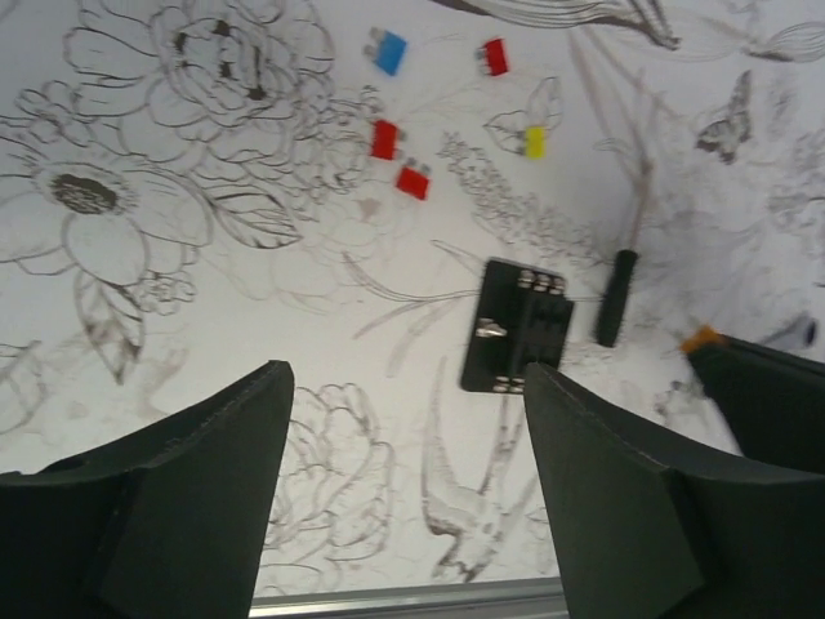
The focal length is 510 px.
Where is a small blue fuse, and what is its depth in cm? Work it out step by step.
Location: (388, 48)
Opposite edges: (378, 66), (390, 32)
Apparent size = sqrt((390 - 378)**2 + (66 - 32)**2) = 36 px
Actual size ~ 1.9 cm
Distance from the camera = focal length * actual size / apparent size = 510 * 1.9 / 36 = 26.9 cm
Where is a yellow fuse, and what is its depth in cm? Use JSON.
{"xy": [534, 151], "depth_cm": 32.1}
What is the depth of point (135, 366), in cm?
22.8
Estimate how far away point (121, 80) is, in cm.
20.6
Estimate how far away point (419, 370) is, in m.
0.31
